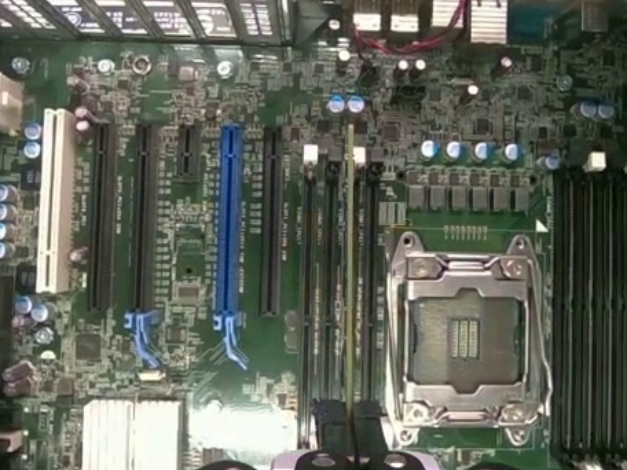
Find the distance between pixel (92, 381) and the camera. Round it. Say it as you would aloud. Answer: Twenty-six centimetres.
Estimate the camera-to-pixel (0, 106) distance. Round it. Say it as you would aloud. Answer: Twenty-five centimetres.
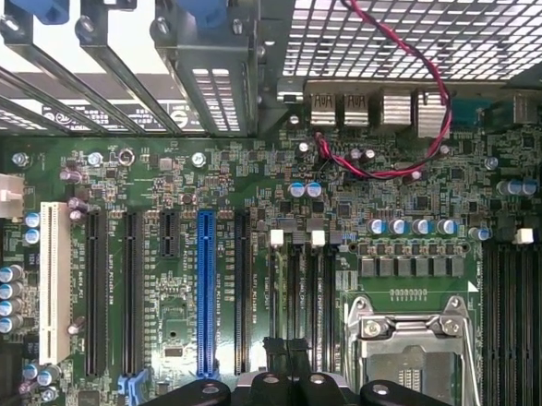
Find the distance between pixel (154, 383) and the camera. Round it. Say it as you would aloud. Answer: Twenty centimetres.
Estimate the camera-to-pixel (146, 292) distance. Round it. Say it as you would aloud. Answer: Twenty centimetres.
